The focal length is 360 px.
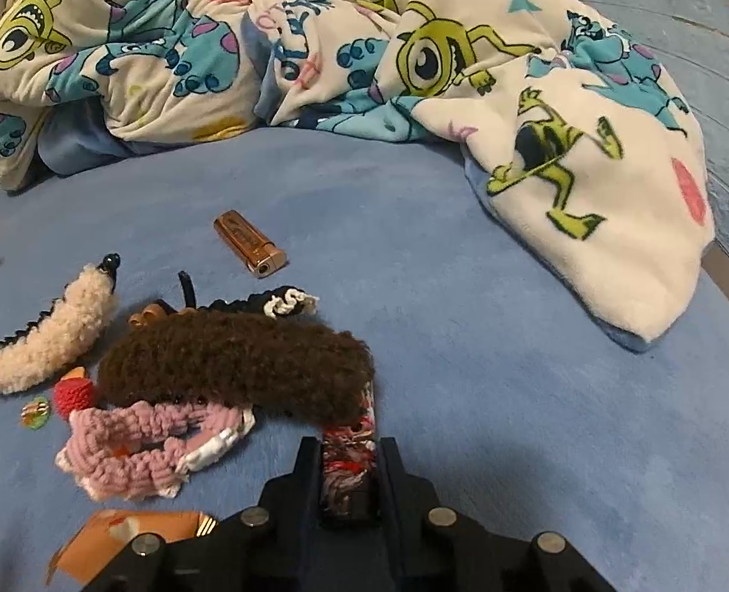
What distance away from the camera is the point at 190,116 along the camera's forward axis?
0.41m

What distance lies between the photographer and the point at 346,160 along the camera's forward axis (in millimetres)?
338

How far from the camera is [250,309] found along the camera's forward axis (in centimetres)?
14.4

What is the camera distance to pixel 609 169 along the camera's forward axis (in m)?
0.18

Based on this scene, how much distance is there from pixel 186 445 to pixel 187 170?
1.124 ft

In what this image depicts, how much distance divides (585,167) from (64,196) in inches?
23.91

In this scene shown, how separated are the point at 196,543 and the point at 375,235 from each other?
0.20 meters

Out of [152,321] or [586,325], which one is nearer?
[152,321]

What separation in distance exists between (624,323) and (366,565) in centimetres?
17.1

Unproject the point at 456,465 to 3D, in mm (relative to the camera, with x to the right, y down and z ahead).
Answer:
(35, 62, 120)

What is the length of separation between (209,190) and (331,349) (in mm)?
257

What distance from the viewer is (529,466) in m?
0.12

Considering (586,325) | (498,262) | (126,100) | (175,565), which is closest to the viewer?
(175,565)

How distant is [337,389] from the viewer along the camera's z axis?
4.46 inches

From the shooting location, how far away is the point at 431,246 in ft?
0.73

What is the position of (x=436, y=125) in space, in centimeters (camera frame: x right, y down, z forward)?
(7.1, -16.9, 32.1)

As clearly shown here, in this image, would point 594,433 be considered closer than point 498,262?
Yes

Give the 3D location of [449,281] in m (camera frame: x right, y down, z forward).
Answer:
(0.047, -0.009, 0.198)

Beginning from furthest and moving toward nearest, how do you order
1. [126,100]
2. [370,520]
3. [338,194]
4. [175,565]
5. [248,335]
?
[126,100], [338,194], [248,335], [370,520], [175,565]

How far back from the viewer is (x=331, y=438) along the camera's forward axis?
114 millimetres

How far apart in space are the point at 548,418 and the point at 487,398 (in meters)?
0.03

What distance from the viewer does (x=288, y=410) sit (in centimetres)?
11.7

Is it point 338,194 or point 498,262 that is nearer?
point 498,262
